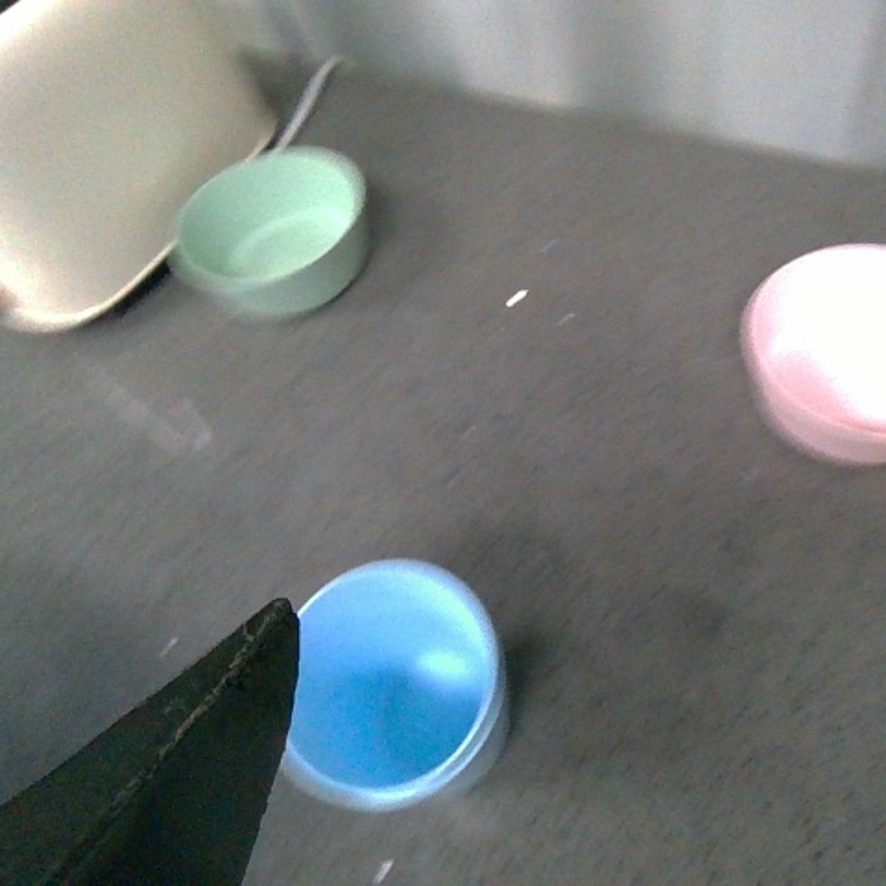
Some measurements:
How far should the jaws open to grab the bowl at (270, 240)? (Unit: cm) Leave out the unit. 12.0
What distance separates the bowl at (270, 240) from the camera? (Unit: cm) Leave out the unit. 50.3
